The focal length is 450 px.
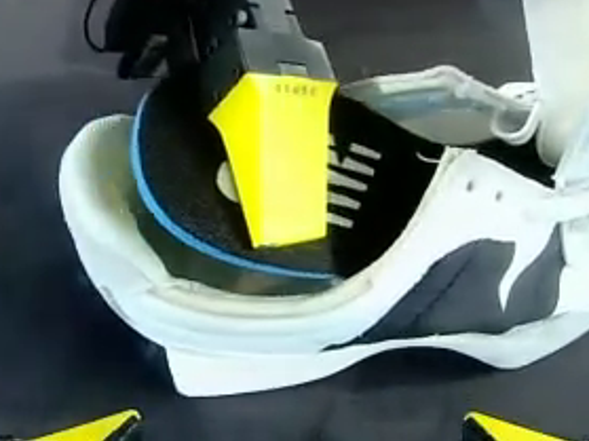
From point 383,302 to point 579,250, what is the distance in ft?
0.310

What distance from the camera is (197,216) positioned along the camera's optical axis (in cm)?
9.8

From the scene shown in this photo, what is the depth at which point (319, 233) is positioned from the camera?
0.347 ft

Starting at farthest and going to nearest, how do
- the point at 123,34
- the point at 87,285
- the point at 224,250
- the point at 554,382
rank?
1. the point at 87,285
2. the point at 554,382
3. the point at 123,34
4. the point at 224,250

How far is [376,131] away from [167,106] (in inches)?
2.32

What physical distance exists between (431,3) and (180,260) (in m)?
0.311

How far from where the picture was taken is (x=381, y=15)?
1.017ft

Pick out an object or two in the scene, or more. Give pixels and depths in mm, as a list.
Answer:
- thin insole (233, 216): 103 mm

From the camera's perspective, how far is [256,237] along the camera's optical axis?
0.102 metres

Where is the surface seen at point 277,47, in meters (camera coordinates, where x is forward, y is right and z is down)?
(0.099, -0.004, -0.041)

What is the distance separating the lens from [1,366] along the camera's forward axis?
202 mm

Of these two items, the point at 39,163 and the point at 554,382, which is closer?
the point at 554,382

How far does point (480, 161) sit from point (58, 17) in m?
0.387

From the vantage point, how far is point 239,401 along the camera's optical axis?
194 mm

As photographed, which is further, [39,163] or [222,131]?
[39,163]

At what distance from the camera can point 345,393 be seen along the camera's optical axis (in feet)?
0.638

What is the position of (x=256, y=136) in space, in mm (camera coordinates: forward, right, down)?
(96, -8, -19)

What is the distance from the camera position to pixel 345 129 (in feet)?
0.401
